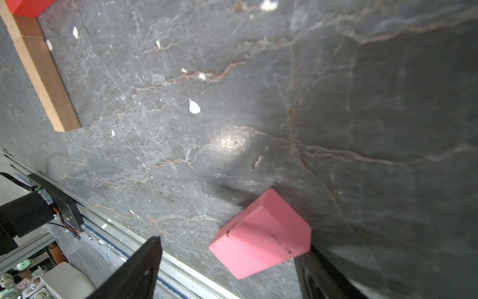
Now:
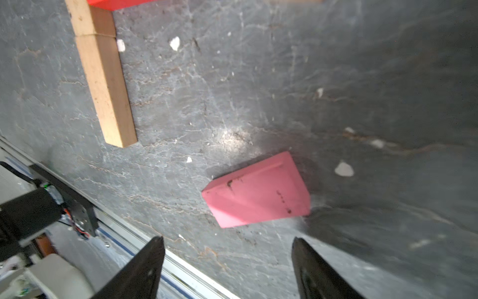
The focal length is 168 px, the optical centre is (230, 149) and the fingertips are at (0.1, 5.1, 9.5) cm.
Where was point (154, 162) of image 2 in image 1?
[96, 143]
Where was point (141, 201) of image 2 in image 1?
[100, 185]
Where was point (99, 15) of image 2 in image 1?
[25, 22]
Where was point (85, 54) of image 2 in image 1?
[22, 56]
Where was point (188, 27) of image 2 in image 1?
[77, 16]
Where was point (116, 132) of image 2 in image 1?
[57, 118]
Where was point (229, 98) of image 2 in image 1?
[116, 68]
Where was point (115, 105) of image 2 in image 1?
[51, 95]
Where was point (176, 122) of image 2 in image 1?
[96, 101]
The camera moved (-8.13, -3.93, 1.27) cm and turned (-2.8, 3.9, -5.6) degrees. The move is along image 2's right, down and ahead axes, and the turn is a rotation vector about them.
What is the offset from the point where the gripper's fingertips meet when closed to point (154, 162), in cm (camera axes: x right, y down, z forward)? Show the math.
Match in image 1: (96, 143)
Lens distortion: small
With the camera's turn undone = (96, 143) rotated by (2.8, -3.9, 5.6) degrees = (77, 120)
Shift in x = 77 - 154 = -77 px
Pixels from centre = 77 - 230 = -153 px
Depth = (focal length * move right - pixels from centre * move ahead) / shift = (168 * (-8.13) - (-153) * 1.27) / (-77) = (-1365.84 - (-194.31)) / (-77) = -1171.53 / (-77) = 15.2 cm
Right of the camera = (x - centre x) * depth / focal length = (154 - 230) * 15.2 / 168 = -6.9 cm
Down from the camera = (y - centre y) * depth / focal length = (162 - 149) * 15.2 / 168 = 1.2 cm
Offset = (right, down, depth) - fingertips = (-6.9, 1.2, 15.2) - (0.1, 5.1, 9.5) = (-7.0, -3.9, 5.7) cm
Between the fingers? no
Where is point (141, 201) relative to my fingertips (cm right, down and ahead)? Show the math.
Match in image 1: (100, 185)
Lens distortion: small
With the camera's turn undone = (100, 185) rotated by (2.8, -3.9, 5.6) degrees = (79, 164)
Shift in x = 79 - 141 = -62 px
Pixels from centre = 79 - 230 = -151 px
Depth = (focal length * move right - pixels from centre * move ahead) / shift = (168 * (-8.13) - (-151) * 1.27) / (-62) = (-1365.84 - (-191.77)) / (-62) = -1174.07 / (-62) = 18.9 cm
Right of the camera ≈ -9.9 cm
Down from the camera ≈ 5.4 cm
Offset = (right, down, depth) - fingertips = (-9.9, 5.4, 18.9) - (0.1, 5.1, 9.5) = (-10.0, 0.3, 9.4) cm
Between the fingers? no
